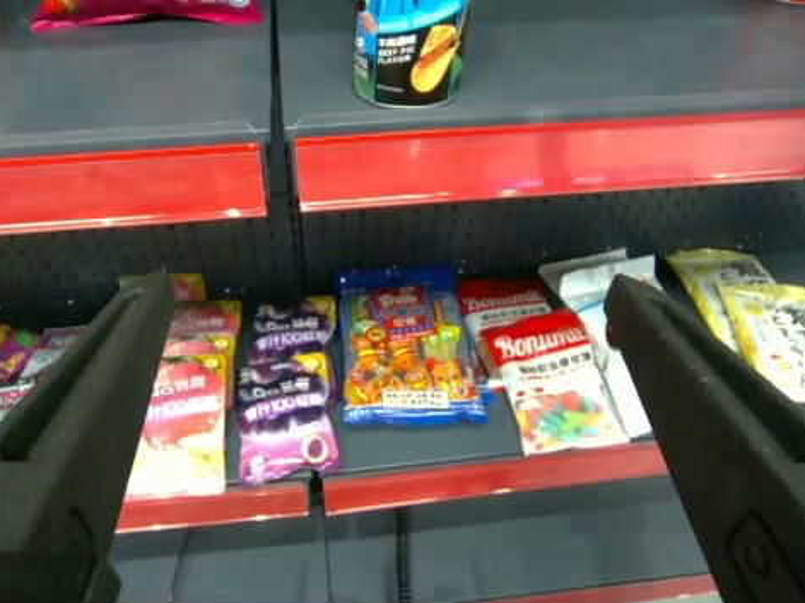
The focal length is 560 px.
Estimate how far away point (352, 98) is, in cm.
32.5
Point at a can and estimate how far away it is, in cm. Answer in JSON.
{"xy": [411, 31], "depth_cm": 29.0}
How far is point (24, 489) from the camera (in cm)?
7.0
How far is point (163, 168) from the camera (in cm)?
29.7
